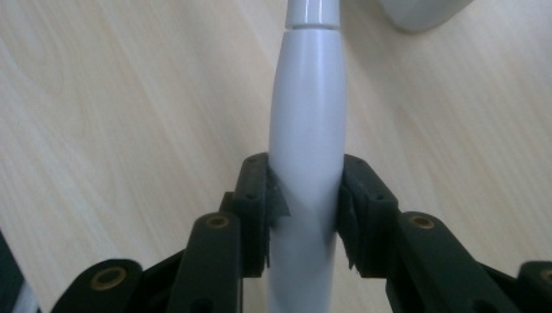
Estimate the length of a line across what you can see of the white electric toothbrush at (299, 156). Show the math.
Physical span ≈ 2.3 cm
Endpoints: (270, 155), (343, 158)
Span in pixels = √((343 − 270)² + (158 − 155)²) = 73 px
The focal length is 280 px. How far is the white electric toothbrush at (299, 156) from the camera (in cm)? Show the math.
Distance from the camera = focal length × physical span / span in pixels = 280 × 2.3 / 73 = 8.8 cm
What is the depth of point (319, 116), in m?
0.08
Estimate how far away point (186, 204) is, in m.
0.18
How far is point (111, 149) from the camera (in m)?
0.18
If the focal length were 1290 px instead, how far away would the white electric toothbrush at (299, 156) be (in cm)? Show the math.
Distance from the camera = focal length × physical span / span in pixels = 1290 × 2.3 / 73 = 40.6 cm
